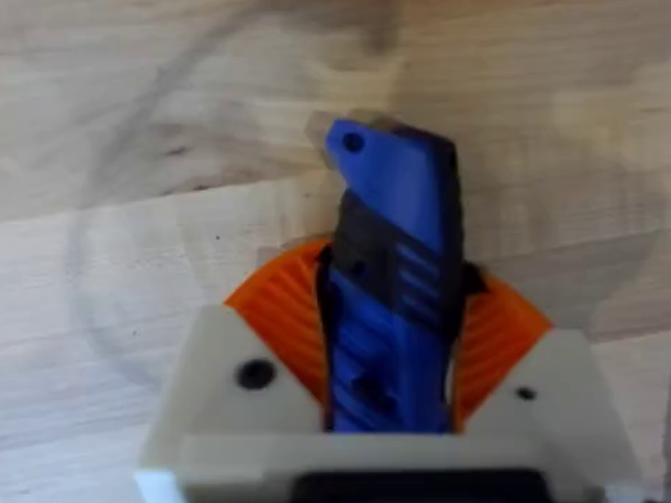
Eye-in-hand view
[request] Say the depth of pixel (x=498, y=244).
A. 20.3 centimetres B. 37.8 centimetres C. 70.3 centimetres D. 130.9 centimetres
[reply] A
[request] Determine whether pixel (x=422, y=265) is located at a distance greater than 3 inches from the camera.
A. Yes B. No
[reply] A
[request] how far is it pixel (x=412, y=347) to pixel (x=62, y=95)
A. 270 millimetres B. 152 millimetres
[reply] B
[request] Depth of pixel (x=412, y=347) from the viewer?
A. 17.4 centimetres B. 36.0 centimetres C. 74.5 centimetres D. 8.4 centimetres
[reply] A
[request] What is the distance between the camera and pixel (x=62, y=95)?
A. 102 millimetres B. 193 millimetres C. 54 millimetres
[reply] B
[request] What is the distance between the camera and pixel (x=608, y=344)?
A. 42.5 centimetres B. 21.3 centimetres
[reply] B
